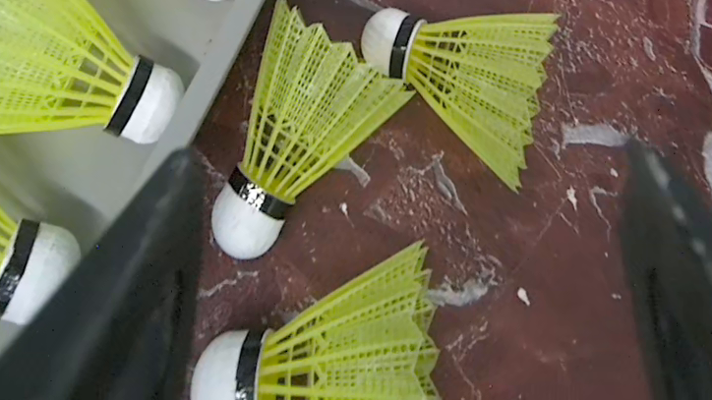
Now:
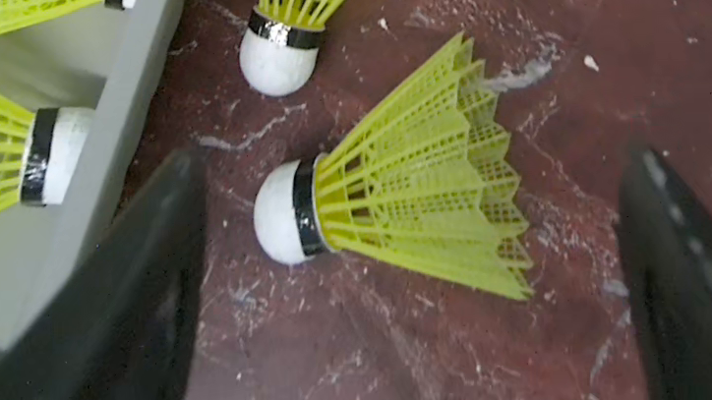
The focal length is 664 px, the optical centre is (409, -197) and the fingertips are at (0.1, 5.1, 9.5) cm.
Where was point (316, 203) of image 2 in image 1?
[258, 381]
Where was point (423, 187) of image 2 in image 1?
[367, 389]
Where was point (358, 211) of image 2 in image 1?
[298, 397]
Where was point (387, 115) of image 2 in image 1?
[343, 306]
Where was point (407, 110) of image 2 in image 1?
[364, 307]
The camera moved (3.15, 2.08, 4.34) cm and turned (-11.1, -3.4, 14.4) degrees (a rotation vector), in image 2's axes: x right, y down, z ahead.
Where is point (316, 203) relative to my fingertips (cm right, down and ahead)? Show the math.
Same point in image 1: (258, 381)
Lens distortion: small, but non-square pixels can throw off triangulation
Depth by eye: about 19.4 cm
Right of the camera: about -2.7 cm
Down from the camera: about 10.9 cm
From the fingertips = (right, down, depth) - fingertips = (-2.7, 10.9, 19.4) - (0.1, 5.1, 9.5) = (-2.8, 5.8, 9.9) cm
Between the fingers? no
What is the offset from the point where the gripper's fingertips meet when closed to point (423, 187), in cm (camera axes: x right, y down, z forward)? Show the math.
Same point in image 1: (367, 389)
Lens distortion: small, but non-square pixels can throw off triangulation
Depth by eye: about 17.8 cm
Right of the camera: about 0.4 cm
Down from the camera: about 9.6 cm
From the fingertips = (right, down, depth) - fingertips = (0.4, 9.6, 17.8) - (0.1, 5.1, 9.5) = (0.3, 4.5, 8.3) cm
Between the fingers? no
